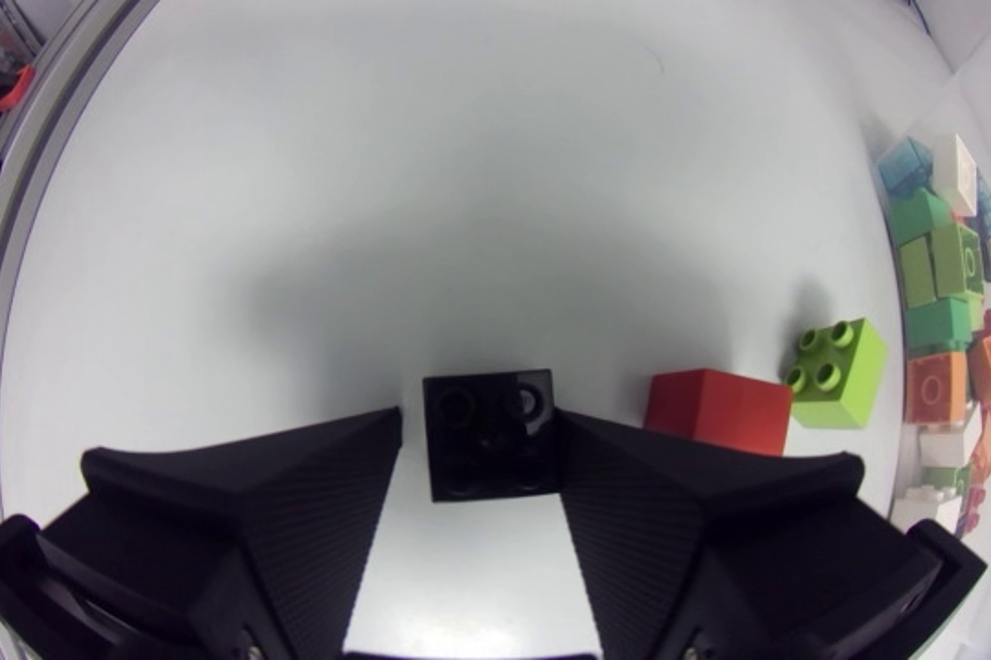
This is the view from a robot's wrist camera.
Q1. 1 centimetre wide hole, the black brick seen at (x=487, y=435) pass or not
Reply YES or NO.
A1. NO.

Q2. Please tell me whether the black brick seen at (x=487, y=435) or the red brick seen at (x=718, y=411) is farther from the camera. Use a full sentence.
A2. Of the black brick seen at (x=487, y=435) and the red brick seen at (x=718, y=411), the one farther from the camera is the black brick.

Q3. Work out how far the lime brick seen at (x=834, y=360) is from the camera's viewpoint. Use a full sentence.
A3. In camera coordinates, the lime brick seen at (x=834, y=360) has a depth of 9.7 centimetres.

